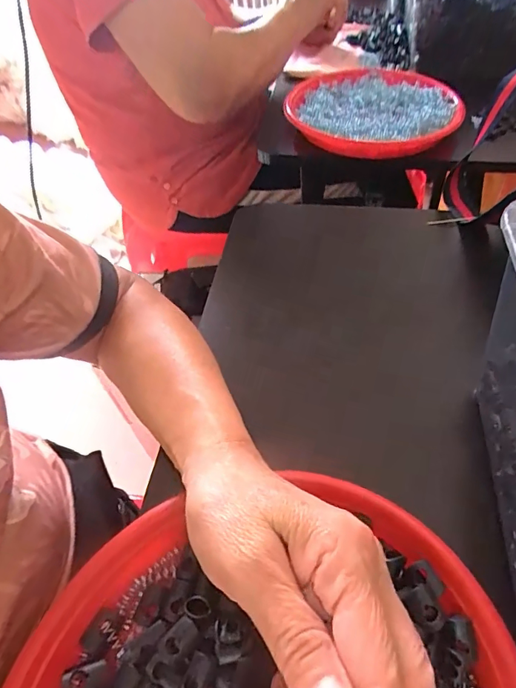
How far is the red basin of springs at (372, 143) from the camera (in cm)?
64.0
